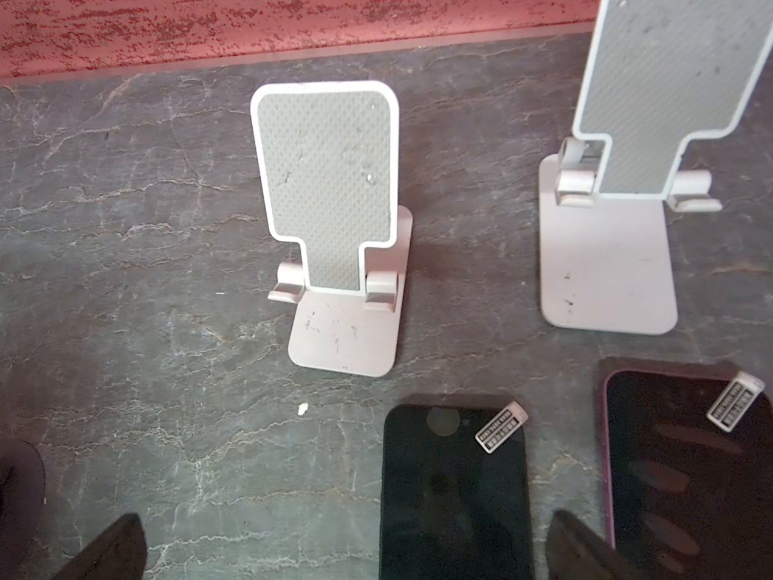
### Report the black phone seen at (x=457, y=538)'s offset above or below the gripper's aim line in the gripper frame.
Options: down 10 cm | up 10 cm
down 10 cm

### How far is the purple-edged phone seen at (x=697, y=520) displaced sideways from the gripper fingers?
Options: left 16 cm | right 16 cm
right 16 cm

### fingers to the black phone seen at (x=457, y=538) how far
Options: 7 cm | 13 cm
13 cm

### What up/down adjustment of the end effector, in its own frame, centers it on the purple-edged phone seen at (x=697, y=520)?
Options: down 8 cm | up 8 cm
down 8 cm

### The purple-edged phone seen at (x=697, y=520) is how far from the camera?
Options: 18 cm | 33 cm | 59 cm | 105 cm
18 cm

